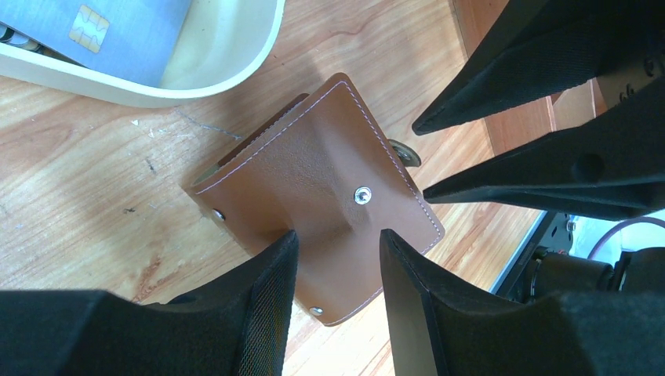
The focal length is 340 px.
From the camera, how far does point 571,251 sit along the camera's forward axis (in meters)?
0.425

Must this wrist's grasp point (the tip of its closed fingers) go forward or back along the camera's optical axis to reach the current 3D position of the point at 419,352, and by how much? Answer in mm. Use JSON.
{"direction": "back", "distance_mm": 74}

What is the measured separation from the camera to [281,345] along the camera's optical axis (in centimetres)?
11.9

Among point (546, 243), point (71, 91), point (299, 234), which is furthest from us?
point (546, 243)

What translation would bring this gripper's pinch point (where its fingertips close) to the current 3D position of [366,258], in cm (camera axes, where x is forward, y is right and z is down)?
(2.2, 1.5, 1.5)

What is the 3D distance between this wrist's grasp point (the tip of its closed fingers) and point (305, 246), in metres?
0.017

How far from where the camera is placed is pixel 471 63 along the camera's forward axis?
0.130 meters

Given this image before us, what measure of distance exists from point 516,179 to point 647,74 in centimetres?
5.2

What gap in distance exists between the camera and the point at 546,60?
0.123 meters

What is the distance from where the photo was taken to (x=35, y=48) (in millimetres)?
93

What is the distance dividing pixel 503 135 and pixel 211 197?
23.9cm

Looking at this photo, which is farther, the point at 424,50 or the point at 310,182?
the point at 424,50

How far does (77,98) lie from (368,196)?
120mm

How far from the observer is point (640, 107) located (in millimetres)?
74

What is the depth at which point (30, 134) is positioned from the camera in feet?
0.359

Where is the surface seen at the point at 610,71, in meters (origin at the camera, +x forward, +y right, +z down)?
(0.129, 0.105, -0.046)

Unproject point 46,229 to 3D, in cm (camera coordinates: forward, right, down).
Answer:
(11.4, -10.0, 1.3)

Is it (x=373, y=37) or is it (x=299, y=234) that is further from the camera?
(x=373, y=37)

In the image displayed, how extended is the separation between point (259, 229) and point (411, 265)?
7.2 centimetres

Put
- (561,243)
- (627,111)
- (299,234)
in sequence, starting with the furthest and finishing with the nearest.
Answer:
1. (561,243)
2. (299,234)
3. (627,111)

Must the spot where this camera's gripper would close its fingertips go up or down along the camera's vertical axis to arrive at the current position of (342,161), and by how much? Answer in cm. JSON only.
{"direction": "up", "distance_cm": 3.2}

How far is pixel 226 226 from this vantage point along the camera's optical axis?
5.48 inches

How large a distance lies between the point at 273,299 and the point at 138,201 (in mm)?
71

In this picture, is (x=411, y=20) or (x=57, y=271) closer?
(x=57, y=271)

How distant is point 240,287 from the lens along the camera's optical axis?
0.260ft

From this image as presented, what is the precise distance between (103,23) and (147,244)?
0.079m

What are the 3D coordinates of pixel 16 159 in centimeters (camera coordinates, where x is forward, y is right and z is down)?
(10.8, -10.4, -1.0)
